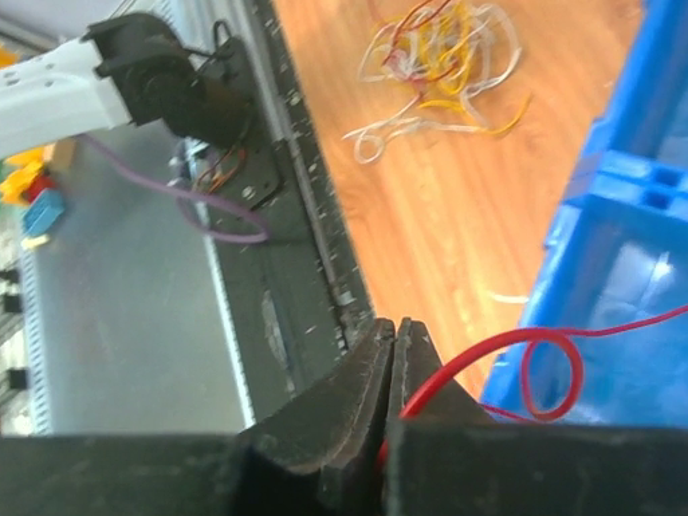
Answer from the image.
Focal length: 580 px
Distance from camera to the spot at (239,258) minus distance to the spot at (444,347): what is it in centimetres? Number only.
15.5
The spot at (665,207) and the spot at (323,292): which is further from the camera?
spot at (323,292)
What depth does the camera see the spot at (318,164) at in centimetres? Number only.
54.7
